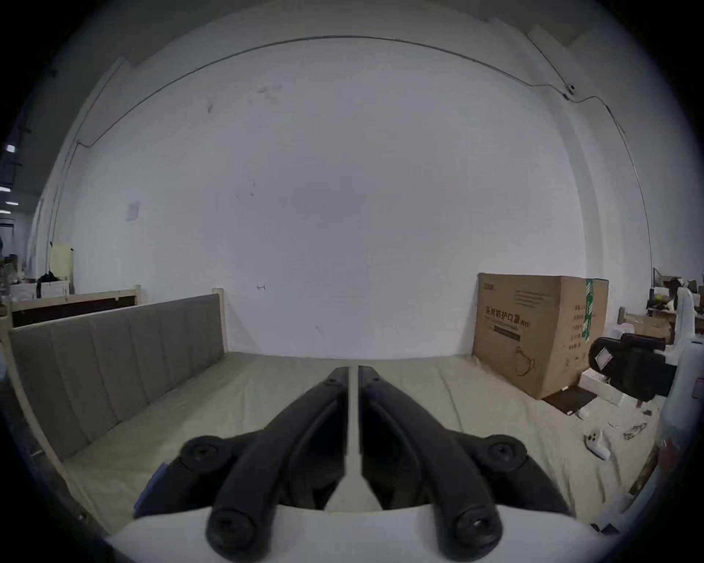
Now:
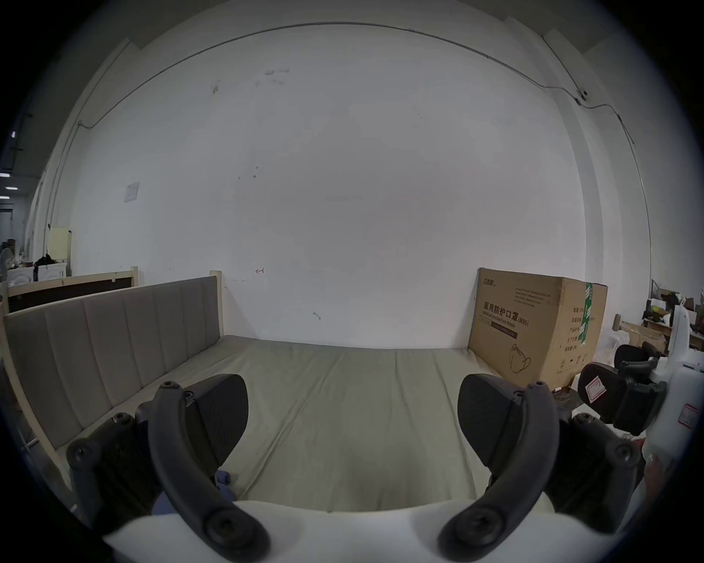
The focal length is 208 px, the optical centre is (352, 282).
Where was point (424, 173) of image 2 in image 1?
[419, 183]
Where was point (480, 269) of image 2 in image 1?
[479, 275]
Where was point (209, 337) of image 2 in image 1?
[213, 354]
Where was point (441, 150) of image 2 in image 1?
[434, 159]
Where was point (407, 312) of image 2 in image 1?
[409, 322]
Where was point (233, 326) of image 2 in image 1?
[237, 342]
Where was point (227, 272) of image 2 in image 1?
[229, 289]
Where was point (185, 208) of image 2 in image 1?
[186, 227]
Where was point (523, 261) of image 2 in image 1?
[522, 263]
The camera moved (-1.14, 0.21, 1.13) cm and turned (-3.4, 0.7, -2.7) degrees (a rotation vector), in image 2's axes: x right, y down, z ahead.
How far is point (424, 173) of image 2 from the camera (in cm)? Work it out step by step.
In image 1: (419, 183)
Lens distortion: too large to triangulate
Estimated depth ≈ 103.0 cm
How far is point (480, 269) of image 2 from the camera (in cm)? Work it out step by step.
In image 1: (479, 275)
Lens distortion: too large to triangulate
Estimated depth ≈ 109.4 cm
